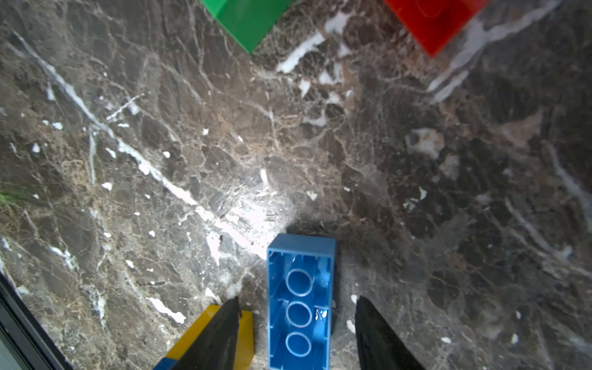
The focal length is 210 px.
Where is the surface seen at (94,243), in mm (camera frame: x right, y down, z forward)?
(-152, 38, 159)

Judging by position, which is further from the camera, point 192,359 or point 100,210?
point 100,210

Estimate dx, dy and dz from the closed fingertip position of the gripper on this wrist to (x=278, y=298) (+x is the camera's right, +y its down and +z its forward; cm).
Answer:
(-0.8, 0.0, 1.0)

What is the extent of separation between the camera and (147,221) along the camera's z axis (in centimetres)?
14.3

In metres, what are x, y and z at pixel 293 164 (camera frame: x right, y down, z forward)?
(0.000, -0.013, 0.113)

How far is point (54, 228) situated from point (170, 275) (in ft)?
0.363

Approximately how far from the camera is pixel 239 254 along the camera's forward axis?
130 mm

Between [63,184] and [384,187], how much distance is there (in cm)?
22.5

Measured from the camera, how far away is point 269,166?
0.116 meters

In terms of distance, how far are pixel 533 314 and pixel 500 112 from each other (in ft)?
0.296

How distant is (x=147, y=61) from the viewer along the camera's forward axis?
0.403ft

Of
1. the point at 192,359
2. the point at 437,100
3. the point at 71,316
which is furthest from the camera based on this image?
the point at 71,316

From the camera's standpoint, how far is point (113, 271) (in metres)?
0.159

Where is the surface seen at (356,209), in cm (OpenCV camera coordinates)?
(3.4, 0.9, 10.9)

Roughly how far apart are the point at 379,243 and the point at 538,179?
0.233 feet

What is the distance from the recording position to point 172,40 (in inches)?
4.62

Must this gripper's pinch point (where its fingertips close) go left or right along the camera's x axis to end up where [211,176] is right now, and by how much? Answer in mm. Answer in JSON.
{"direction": "left", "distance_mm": 50}

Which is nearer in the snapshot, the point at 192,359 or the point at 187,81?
the point at 192,359

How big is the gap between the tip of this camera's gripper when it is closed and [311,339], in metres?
0.025

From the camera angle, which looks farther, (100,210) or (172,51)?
(100,210)

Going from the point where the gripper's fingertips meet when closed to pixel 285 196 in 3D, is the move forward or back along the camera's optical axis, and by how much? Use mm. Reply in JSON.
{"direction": "forward", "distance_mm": 22}

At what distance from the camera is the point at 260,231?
12.4cm

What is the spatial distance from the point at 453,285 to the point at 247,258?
112 millimetres

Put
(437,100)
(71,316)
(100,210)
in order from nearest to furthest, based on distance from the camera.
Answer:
(437,100)
(100,210)
(71,316)

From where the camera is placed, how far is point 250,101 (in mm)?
113

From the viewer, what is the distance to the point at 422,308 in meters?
0.110

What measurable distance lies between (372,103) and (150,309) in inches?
7.83
